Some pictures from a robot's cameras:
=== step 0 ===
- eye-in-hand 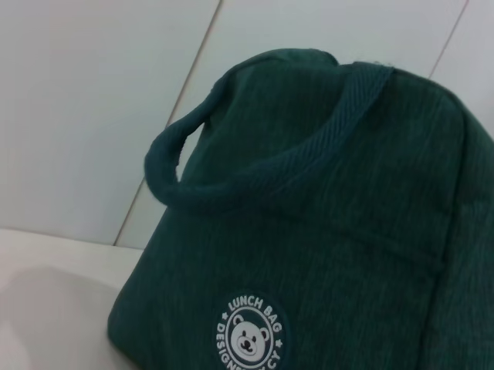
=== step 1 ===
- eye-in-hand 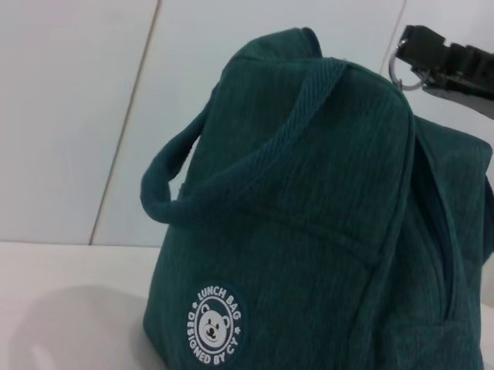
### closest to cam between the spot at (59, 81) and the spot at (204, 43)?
The spot at (59, 81).

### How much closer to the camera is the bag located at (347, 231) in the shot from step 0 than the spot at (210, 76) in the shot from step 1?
25.9 centimetres.

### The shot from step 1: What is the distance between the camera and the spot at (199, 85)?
Approximately 49.0 centimetres.

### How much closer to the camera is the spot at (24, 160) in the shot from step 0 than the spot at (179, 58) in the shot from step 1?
8.0 centimetres.

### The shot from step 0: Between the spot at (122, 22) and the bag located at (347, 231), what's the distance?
Approximately 26.5 centimetres.

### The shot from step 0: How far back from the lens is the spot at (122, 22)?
Approximately 38.7 centimetres.

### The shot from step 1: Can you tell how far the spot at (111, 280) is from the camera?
Approximately 40.7 centimetres.

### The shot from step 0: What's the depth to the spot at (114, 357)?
Approximately 29.5 centimetres.

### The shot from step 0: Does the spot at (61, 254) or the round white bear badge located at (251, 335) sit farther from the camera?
The spot at (61, 254).

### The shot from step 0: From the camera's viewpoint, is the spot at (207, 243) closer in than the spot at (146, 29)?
Yes.

